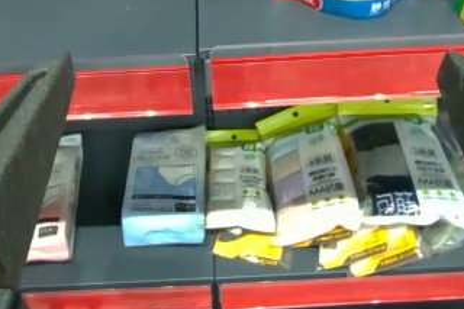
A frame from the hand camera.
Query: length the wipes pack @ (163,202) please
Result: around 17.8 centimeters
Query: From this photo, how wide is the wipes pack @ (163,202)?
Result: around 11.5 centimeters
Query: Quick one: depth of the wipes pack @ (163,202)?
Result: around 71.0 centimeters
